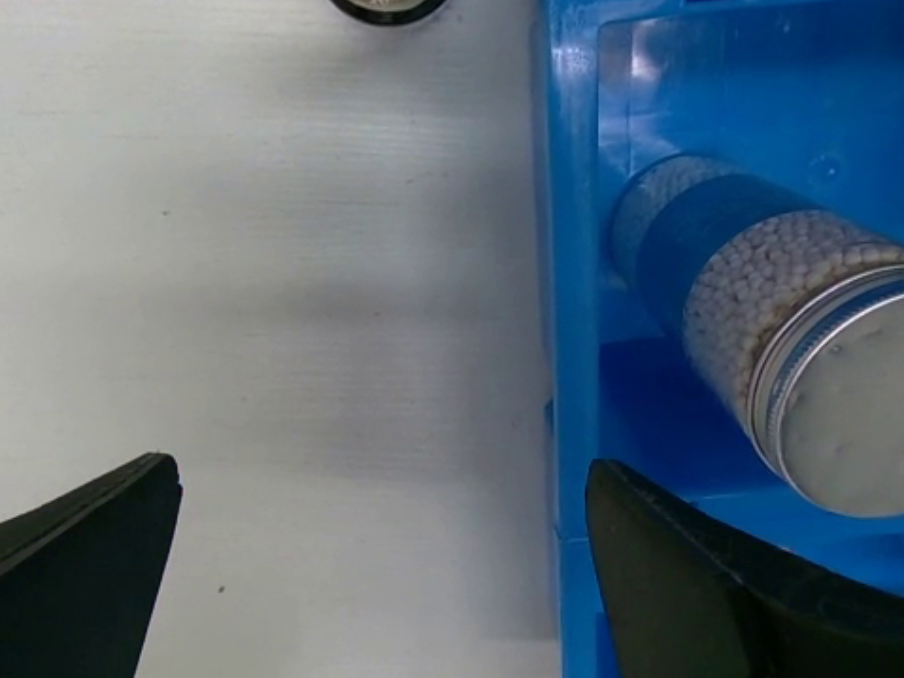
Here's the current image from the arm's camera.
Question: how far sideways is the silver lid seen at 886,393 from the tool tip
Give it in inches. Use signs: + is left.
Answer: -4.2

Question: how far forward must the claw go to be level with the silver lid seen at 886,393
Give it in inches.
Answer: 0.7

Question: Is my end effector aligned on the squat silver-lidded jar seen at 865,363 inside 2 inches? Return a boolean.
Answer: False

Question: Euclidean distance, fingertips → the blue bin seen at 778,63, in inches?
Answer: 8.9

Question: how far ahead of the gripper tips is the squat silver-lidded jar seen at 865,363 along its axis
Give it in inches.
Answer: 0.8

